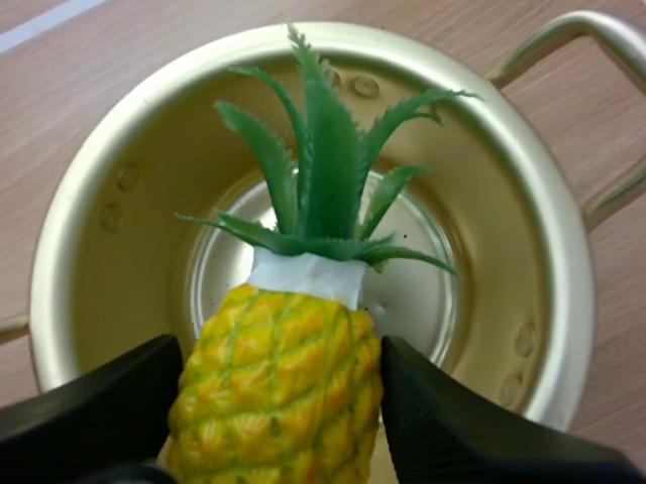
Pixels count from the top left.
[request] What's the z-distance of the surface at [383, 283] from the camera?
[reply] 7.1 in.
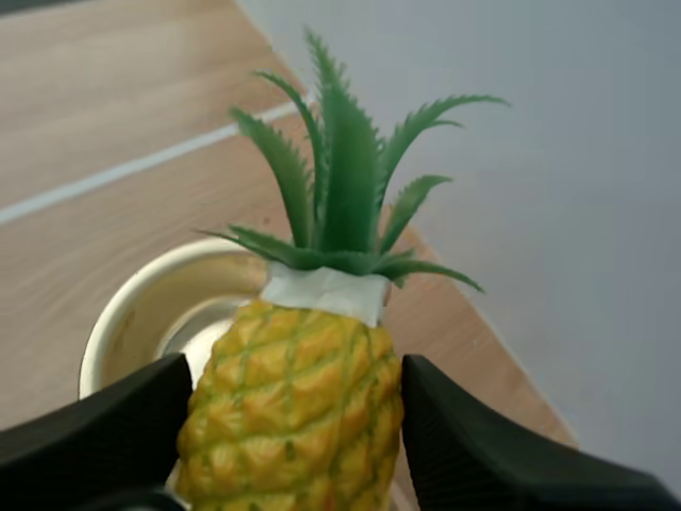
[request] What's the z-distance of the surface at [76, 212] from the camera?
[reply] 13.3 in.
